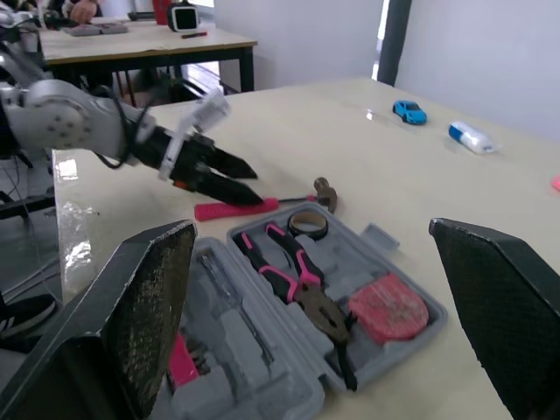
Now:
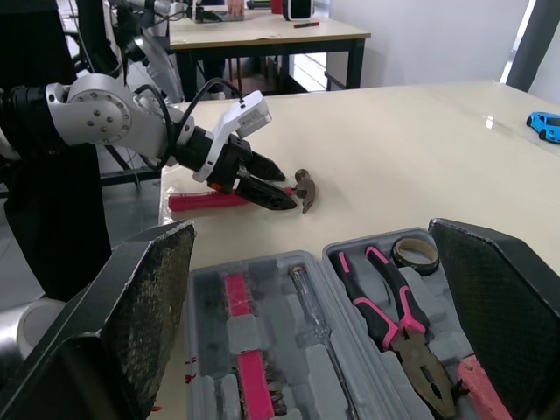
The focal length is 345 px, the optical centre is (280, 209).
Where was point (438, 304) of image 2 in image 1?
[331, 260]
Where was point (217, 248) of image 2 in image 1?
hidden
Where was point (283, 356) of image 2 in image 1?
[201, 328]
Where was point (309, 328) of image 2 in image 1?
[222, 300]
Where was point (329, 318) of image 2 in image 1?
[239, 288]
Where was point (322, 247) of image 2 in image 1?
[225, 231]
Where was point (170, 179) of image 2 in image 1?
[66, 195]
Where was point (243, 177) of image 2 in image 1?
moved
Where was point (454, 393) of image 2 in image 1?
[347, 322]
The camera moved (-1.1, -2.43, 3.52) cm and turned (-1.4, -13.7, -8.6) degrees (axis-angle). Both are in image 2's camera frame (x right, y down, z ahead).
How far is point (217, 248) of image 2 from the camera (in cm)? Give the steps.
Match in image 1: hidden, so can't triangulate
Depth ≈ 35.4 cm
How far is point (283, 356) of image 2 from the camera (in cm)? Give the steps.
Match in image 1: (201, 328)
Lens distortion: small
Without the rotation = (201, 328) rotated by (1.4, 13.7, 8.6) degrees = (269, 309)
Shift in y = 309 − 356 = -47 px
Pixels from centre = 309 − 209 = 100 px
Depth = (focal length × move down − pixels from centre × move ahead) / shift = (345 × (-2.43) − 100 × 3.52) / (-47) = (-838.35 − 352) / (-47) = -1190.35 / (-47) = 25.3 cm
